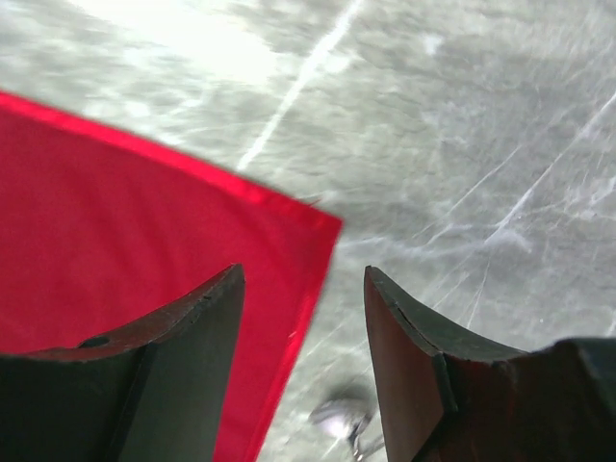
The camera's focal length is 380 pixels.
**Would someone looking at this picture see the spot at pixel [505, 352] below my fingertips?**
yes

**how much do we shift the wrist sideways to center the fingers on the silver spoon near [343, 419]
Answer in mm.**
right by 21

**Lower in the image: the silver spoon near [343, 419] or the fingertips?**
the silver spoon near [343, 419]

